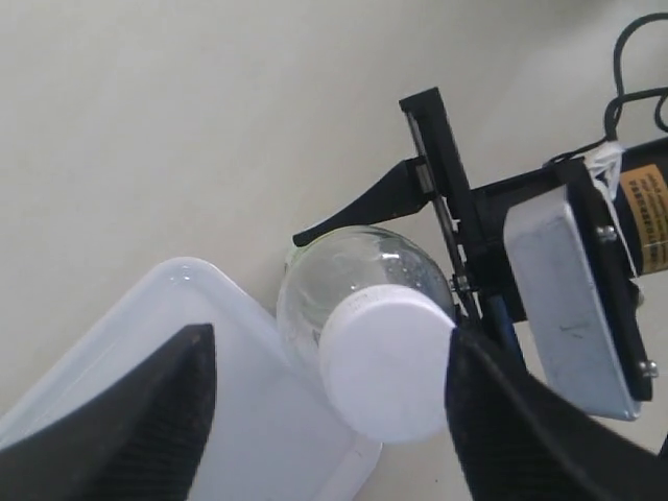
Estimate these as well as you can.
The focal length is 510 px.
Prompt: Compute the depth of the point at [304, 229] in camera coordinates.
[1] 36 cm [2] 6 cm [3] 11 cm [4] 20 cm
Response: 1

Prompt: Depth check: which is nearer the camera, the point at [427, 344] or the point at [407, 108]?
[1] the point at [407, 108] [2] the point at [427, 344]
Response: 2

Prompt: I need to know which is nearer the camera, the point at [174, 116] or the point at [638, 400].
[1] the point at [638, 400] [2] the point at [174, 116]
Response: 1

